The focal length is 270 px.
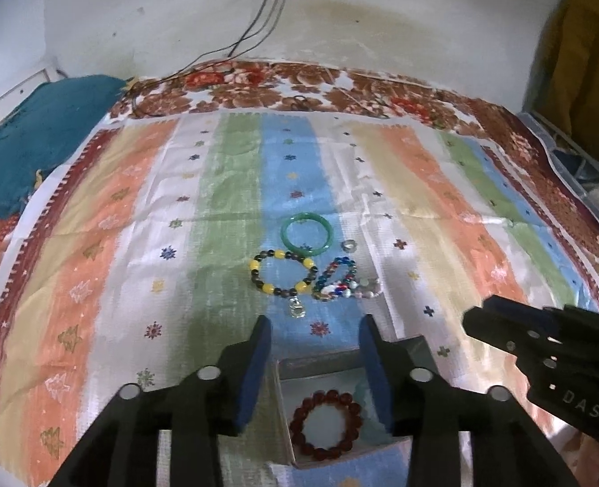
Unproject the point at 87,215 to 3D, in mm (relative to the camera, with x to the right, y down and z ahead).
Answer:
(-374, -54, 374)

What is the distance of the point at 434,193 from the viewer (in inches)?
19.53

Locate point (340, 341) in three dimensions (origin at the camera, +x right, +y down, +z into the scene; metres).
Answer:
(0.045, 0.108, 0.285)

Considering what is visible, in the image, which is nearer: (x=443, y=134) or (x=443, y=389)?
(x=443, y=389)

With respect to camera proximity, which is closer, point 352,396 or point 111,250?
point 352,396

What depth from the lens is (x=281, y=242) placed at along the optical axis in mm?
377

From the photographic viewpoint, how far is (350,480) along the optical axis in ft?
0.576

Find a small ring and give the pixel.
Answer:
[348,245]

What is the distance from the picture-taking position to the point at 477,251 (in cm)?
39.7

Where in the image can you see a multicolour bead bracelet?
(337, 278)

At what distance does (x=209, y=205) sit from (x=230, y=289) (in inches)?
6.39

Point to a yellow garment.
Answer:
(598, 66)

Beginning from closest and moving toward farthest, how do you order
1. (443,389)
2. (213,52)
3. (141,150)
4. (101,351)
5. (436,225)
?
(443,389) → (101,351) → (436,225) → (141,150) → (213,52)

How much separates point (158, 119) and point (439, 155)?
29.81 inches

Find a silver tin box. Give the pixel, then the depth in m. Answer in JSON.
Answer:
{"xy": [309, 365], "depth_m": 0.225}

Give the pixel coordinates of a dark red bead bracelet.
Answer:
(326, 426)

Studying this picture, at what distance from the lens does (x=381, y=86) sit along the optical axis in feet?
2.624

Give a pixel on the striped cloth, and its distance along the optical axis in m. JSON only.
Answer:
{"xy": [109, 252], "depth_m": 0.326}

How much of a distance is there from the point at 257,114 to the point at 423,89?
67.6 centimetres

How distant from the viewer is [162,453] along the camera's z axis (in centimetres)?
17.1

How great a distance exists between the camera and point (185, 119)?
61.7 centimetres

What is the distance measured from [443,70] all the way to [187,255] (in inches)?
44.27

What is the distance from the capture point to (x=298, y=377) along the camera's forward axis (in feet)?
0.803
